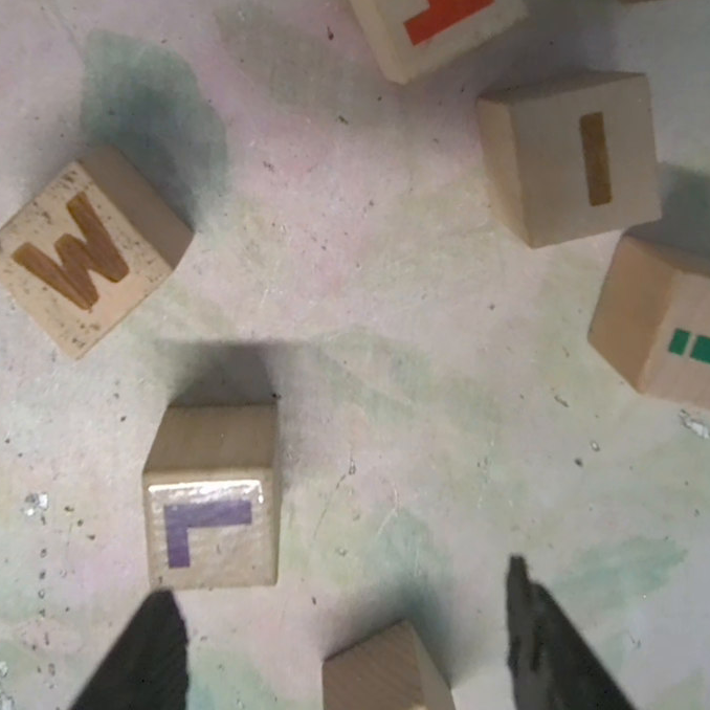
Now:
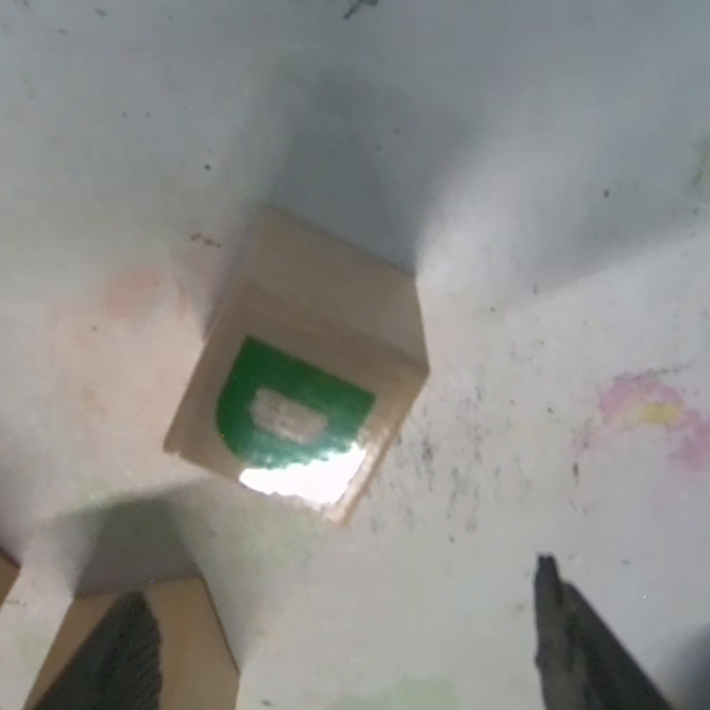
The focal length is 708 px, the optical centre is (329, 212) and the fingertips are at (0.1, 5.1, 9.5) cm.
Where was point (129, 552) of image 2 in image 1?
[685, 219]
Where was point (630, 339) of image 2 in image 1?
out of view
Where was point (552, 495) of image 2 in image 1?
out of view
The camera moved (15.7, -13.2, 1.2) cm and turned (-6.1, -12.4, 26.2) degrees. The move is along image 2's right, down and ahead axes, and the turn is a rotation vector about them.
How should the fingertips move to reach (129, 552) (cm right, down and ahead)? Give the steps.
Same point in image 1: (685, 219)
Lens distortion: small
With the camera's turn undone = (685, 219) rotated by (6.1, 12.4, -26.2) degrees = (848, -82)
Shift in x = 848 - 129 = 719 px
Pixels from centre = 848 - 329 = 519 px
Depth = (focal length * move right - pixels from centre * move ahead) / shift = (708 * 15.7 - 519 * 1.2) / 719 = (11115.6 - 622.8) / 719 = 10492.8 / 719 = 14.6 cm
Right of the camera ≈ -4.1 cm
Down from the camera ≈ 6.6 cm
Offset = (right, down, depth) - fingertips = (-4.1, 6.6, 14.6) - (0.1, 5.1, 9.5) = (-4.2, 1.5, 5.1) cm
Between the fingers? no
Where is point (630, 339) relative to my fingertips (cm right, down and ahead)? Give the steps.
Same point in image 1: out of view, so can't triangulate
Depth ≈ 12.8 cm
Right of the camera ≈ 5.4 cm
Down from the camera ≈ 2.1 cm
Offset = (right, down, depth) - fingertips = (5.4, 2.1, 12.8) - (0.1, 5.1, 9.5) = (5.3, -3.0, 3.3) cm
Between the fingers? no
